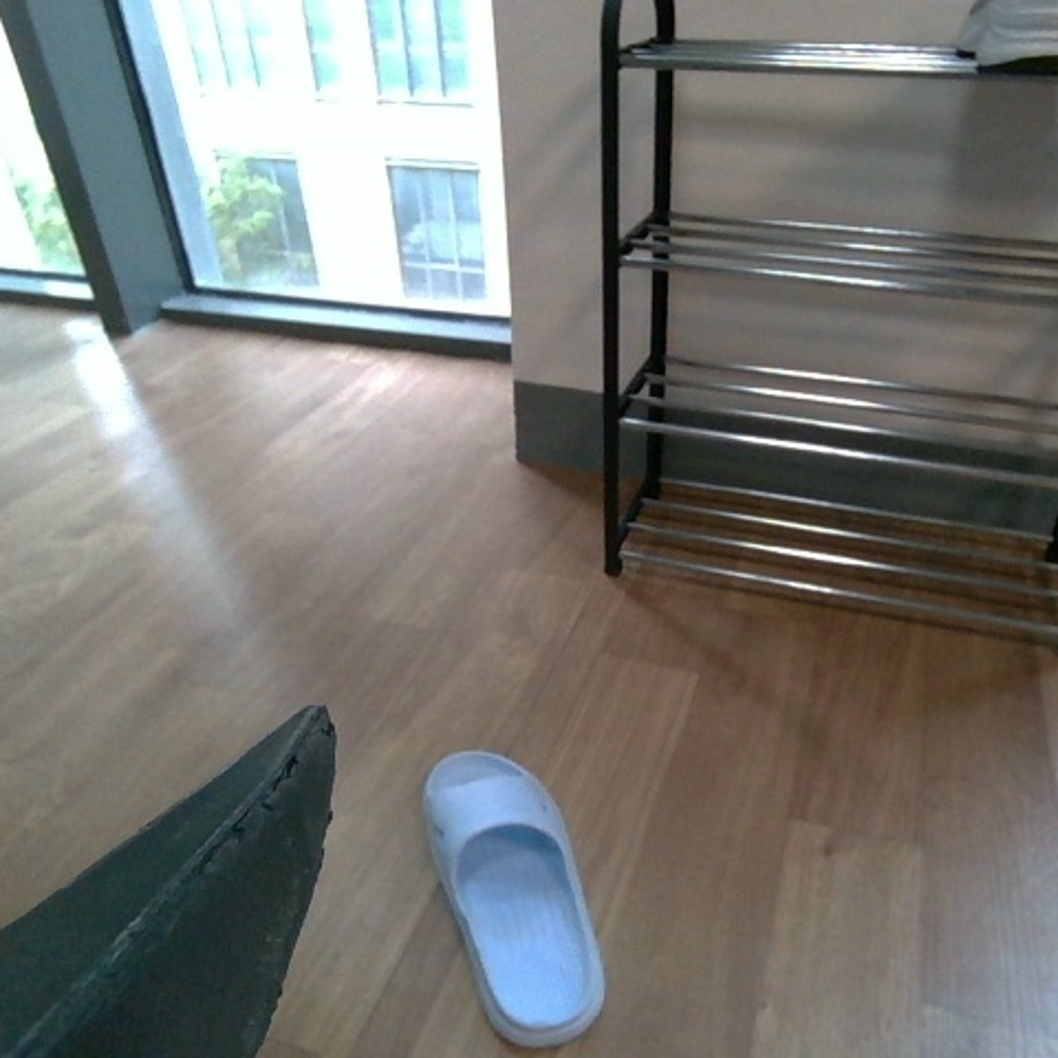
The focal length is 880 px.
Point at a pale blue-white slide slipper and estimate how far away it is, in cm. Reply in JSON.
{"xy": [501, 847], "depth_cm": 68.9}
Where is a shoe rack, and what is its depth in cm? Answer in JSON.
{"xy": [981, 574], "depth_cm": 102.0}
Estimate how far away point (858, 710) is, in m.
0.822
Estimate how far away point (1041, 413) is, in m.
1.059
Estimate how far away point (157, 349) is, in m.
1.586
